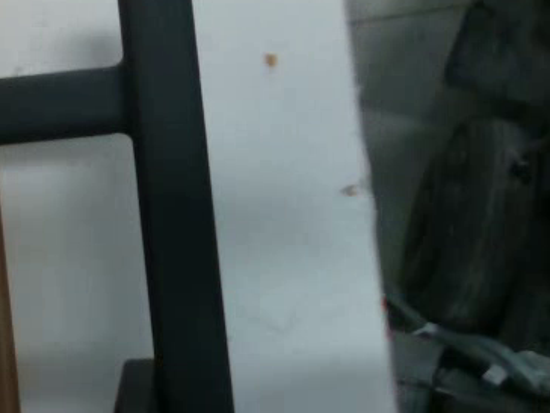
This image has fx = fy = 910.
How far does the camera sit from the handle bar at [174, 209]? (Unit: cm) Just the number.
17.5
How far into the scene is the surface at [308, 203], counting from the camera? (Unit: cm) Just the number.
24.0
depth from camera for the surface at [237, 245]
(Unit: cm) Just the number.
23.9
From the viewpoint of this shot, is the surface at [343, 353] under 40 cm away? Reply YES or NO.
YES
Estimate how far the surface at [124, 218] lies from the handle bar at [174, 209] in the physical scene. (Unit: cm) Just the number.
6.8
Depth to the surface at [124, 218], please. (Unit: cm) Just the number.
24.0
